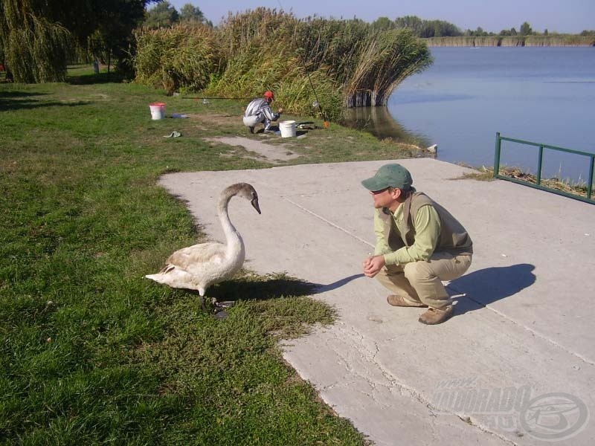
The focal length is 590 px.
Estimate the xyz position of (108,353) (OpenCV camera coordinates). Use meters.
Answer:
(-1.28, 0.88, 3.96)

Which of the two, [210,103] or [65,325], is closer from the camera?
[65,325]

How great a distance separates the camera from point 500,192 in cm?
841

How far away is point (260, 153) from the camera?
1199 cm

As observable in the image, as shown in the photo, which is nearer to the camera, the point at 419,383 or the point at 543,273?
the point at 419,383

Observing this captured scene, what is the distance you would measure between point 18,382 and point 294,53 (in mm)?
18985

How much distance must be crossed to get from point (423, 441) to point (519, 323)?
1.69 metres

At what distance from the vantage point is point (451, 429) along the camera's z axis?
3.33 metres

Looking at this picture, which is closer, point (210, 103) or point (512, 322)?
point (512, 322)

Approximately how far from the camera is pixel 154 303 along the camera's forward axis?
4.75 meters

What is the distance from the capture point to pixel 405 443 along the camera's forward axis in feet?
10.6

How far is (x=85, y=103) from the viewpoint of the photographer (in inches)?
789

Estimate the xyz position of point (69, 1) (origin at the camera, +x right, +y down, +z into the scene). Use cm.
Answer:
(-1092, -1064, 2805)

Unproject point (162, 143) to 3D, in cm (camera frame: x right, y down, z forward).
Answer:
(-297, -174, 1286)

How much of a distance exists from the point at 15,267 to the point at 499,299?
4.30 metres

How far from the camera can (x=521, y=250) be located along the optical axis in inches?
240

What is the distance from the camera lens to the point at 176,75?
24797 mm

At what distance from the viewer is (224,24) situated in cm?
2438

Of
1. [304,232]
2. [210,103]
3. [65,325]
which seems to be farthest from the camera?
[210,103]

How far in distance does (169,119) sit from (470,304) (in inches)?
538

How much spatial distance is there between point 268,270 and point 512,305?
2.20 meters

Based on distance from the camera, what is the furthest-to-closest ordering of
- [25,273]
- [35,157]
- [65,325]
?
[35,157] > [25,273] > [65,325]

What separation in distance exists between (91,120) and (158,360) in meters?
13.5
